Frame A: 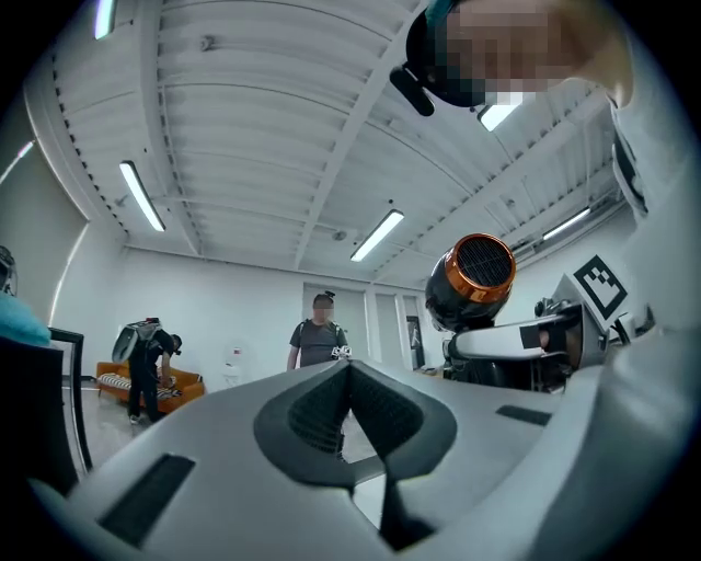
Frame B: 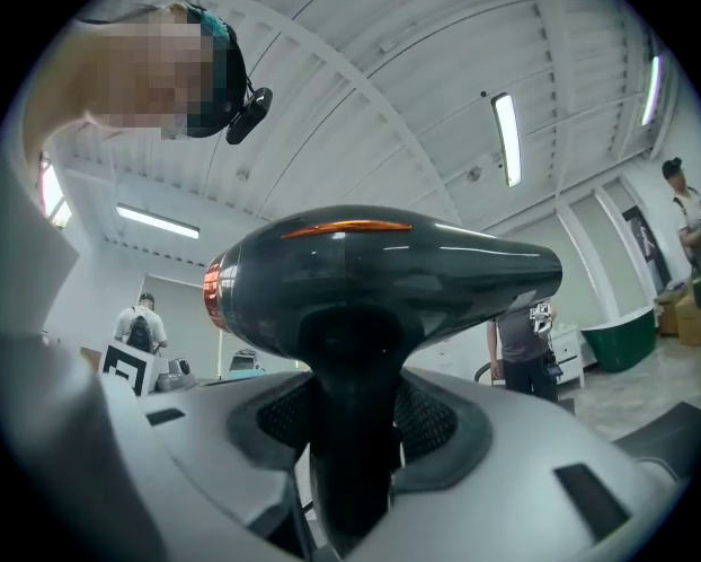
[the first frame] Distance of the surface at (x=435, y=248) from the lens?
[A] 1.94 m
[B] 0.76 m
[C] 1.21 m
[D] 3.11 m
[D] 3.11 m
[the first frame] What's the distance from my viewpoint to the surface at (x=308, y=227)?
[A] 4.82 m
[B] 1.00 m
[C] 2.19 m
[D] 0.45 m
[C] 2.19 m
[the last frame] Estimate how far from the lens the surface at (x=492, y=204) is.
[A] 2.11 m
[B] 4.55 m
[A] 2.11 m
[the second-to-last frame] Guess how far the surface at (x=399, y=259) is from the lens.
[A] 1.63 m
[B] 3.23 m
[B] 3.23 m
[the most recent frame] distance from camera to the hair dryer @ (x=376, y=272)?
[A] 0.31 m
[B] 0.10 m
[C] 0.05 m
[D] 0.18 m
[C] 0.05 m
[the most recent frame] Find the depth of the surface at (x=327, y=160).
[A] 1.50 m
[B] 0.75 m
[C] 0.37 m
[A] 1.50 m
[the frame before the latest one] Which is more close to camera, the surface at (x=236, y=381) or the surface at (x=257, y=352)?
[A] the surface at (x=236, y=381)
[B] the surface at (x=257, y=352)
[A] the surface at (x=236, y=381)
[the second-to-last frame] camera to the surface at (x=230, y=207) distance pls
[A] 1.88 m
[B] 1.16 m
[A] 1.88 m
